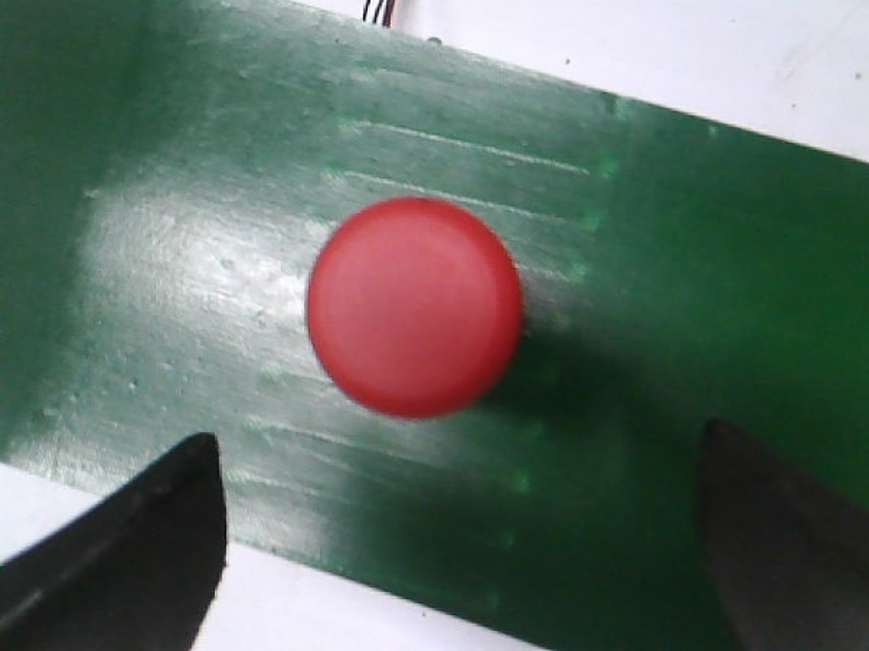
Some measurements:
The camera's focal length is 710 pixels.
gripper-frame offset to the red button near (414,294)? left by 1.0 cm; up by 3.1 cm; forward by 0.5 cm
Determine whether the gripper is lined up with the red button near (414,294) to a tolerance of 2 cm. no
